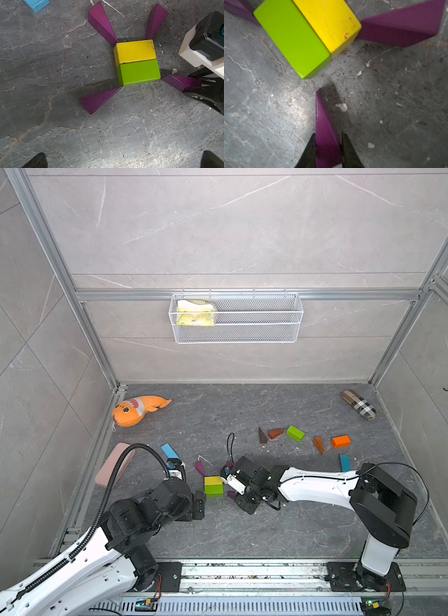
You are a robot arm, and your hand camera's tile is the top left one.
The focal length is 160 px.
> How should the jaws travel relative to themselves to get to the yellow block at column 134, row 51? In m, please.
Roughly 0.016 m to the right, 0.012 m up and 0.160 m forward.
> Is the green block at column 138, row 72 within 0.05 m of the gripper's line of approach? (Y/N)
Y
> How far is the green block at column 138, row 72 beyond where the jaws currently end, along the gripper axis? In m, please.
Close to 0.143 m.
